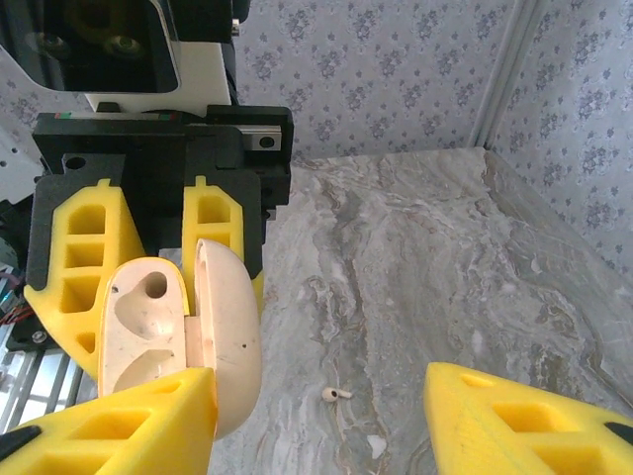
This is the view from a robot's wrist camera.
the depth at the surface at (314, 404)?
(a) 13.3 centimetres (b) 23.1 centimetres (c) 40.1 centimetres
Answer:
c
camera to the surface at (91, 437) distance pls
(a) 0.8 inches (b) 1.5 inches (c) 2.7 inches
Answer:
c
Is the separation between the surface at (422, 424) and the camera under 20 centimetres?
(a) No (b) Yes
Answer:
a
